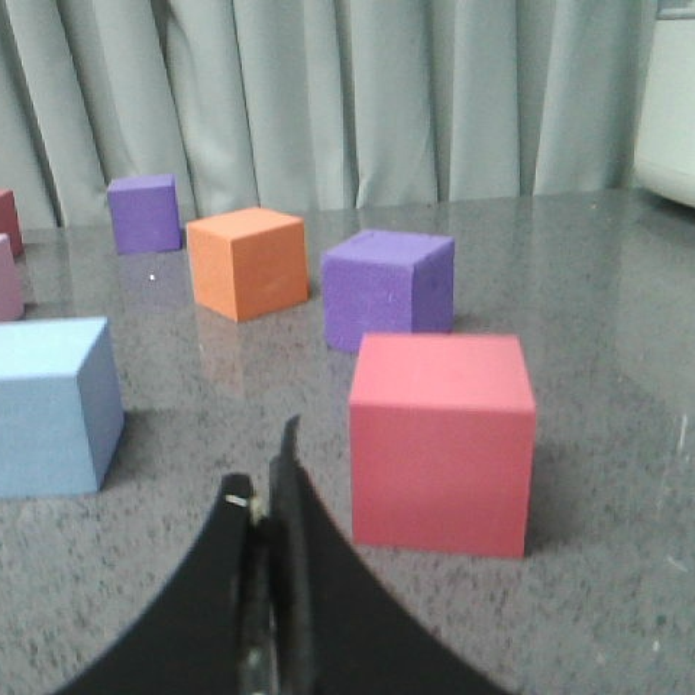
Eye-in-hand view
**What depth would a depth sensor at the camera report for the red cube at pixel (442,404)? [mm] Leave out the unit.**
240

**Which way is the red cube at pixel (442,404) from the gripper, left or right?**
right

